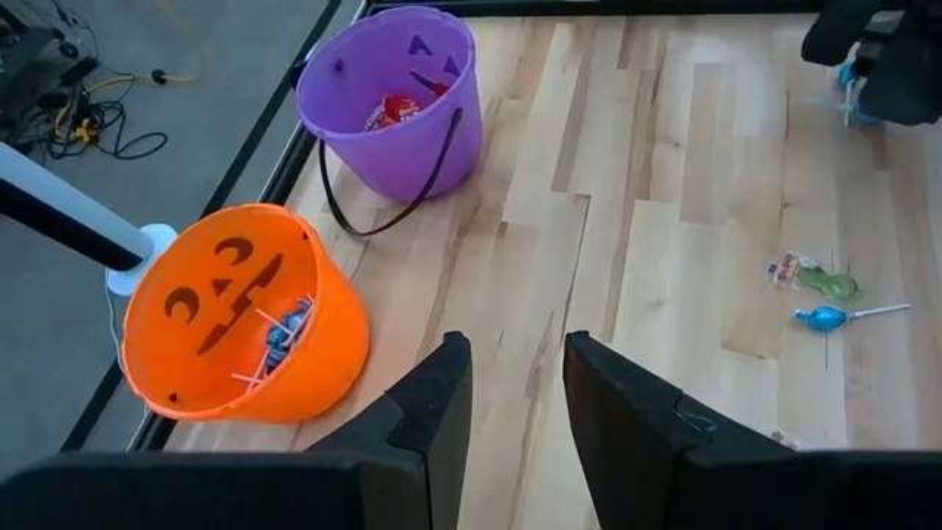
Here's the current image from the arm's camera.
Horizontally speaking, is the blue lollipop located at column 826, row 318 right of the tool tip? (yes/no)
Yes.
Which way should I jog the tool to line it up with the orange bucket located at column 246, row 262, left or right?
Left, I think.
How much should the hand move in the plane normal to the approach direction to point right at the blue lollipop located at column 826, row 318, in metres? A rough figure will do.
Move the gripper 0.27 m right and 0.11 m down.
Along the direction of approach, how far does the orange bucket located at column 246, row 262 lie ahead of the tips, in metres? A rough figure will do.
0.34 m or so.
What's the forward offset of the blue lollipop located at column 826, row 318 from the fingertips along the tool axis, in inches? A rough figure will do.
Still 10 in.
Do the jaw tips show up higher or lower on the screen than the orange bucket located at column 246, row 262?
The jaw tips are lower in the picture.
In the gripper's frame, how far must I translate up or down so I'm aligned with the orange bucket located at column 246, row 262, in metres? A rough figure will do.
It's 0.09 m down.
